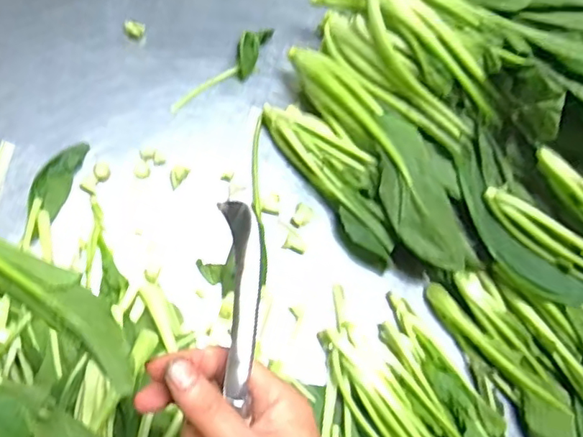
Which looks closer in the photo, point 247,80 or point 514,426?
point 514,426

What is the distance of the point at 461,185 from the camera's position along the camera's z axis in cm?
61.0

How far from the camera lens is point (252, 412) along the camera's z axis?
0.305 meters

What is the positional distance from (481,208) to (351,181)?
129 mm

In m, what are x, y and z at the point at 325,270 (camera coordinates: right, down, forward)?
(0.033, 0.058, 0.634)

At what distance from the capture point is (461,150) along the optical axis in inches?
24.67

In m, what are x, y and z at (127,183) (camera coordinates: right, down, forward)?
(-0.186, -0.040, 0.606)

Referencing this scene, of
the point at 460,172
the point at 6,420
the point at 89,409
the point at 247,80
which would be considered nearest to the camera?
the point at 6,420

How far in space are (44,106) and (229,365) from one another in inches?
18.11

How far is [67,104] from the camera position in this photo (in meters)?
0.620

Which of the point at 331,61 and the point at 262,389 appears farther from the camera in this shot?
the point at 331,61

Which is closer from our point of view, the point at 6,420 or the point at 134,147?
the point at 6,420

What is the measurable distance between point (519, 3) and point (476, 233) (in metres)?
0.233

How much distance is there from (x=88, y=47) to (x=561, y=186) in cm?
52.7

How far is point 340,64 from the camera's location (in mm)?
647

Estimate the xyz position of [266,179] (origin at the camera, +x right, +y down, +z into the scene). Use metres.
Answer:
(-0.033, -0.045, 0.647)

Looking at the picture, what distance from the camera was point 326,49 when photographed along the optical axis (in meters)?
0.662

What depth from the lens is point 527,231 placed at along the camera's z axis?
0.609 meters

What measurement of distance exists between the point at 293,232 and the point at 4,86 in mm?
382

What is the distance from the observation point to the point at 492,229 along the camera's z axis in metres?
0.612

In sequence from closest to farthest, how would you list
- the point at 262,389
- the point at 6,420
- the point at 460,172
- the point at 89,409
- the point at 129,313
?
the point at 6,420
the point at 262,389
the point at 89,409
the point at 129,313
the point at 460,172

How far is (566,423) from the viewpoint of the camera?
593 mm

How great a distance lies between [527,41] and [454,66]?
7.1 centimetres
